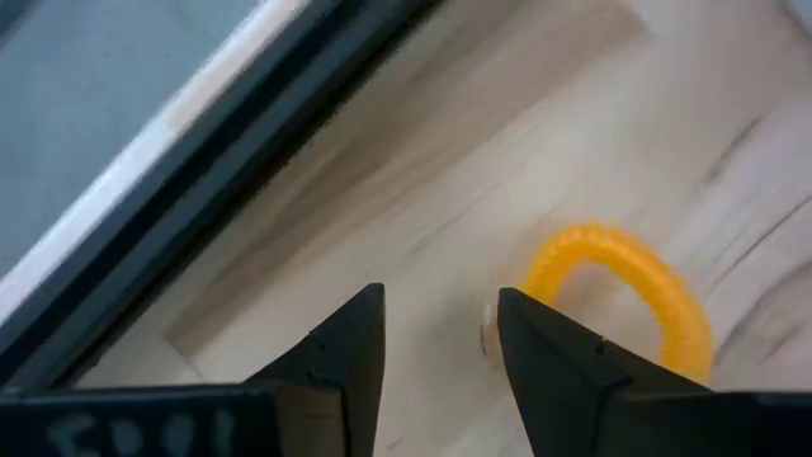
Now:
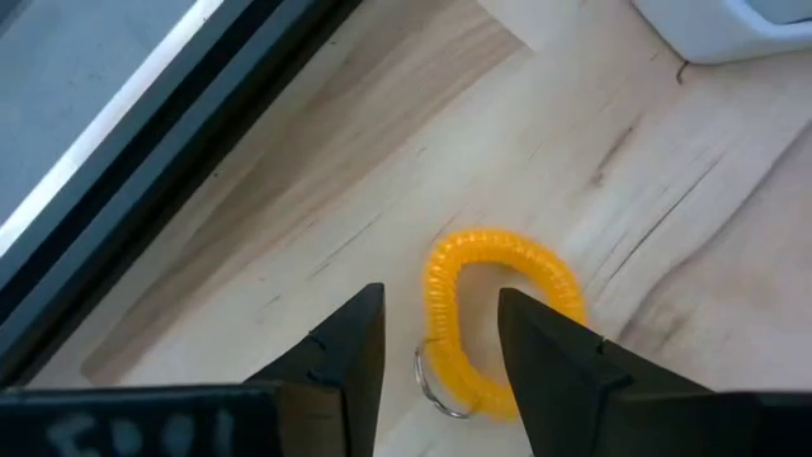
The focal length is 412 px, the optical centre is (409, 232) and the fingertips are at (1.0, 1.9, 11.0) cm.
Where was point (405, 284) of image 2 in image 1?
[505, 272]
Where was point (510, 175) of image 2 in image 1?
[620, 167]
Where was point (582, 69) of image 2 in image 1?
[708, 57]
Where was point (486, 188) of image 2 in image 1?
[593, 178]
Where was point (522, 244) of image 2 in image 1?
[621, 243]
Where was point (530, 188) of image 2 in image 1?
[641, 181]
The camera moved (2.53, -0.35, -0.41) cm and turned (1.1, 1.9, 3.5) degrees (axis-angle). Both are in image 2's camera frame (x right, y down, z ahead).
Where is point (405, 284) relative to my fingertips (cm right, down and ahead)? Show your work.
Same point in image 1: (505, 272)
Lens distortion: small
Without the rotation = (505, 272) rotated by (-1.1, -1.9, -3.5) degrees = (493, 274)
Shift in x = 493 - 405 = 88 px
Pixels from centre = 493 - 409 = 84 px
Depth = (focal length * move right - pixels from centre * move ahead) / shift = (412 * 2.53 - 84 * (-0.41)) / 88 = (1042.36 - (-34.44)) / 88 = 1076.8 / 88 = 12.2 cm
Right of the camera = (x - centre x) * depth / focal length = (405 - 409) * 12.2 / 412 = -0.1 cm
Down from the camera = (y - centre y) * depth / focal length = (284 - 232) * 12.2 / 412 = 1.5 cm
Offset = (right, down, depth) - fingertips = (-0.1, 1.5, 12.2) - (1.0, 1.9, 11.0) = (-1.1, -0.4, 1.2) cm
If I closed now, would that point be between the fingertips? maybe
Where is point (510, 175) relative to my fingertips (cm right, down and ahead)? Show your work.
Same point in image 1: (620, 167)
Lens distortion: small
Without the rotation = (620, 167) rotated by (-1.1, -1.9, -3.5) degrees = (598, 164)
Shift in x = 598 - 510 = 88 px
Pixels from centre = 598 - 409 = 189 px
Depth = (focal length * move right - pixels from centre * move ahead) / shift = (412 * 2.53 - 189 * (-0.41)) / 88 = (1042.36 - (-77.49)) / 88 = 1119.85 / 88 = 12.7 cm
Right of the camera = (x - centre x) * depth / focal length = (510 - 409) * 12.7 / 412 = 3.1 cm
Down from the camera = (y - centre y) * depth / focal length = (175 - 232) * 12.7 / 412 = -1.8 cm
Offset = (right, down, depth) - fingertips = (3.1, -1.8, 12.7) - (1.0, 1.9, 11.0) = (2.1, -3.7, 1.7) cm
If I closed now, would that point be between the fingertips? no
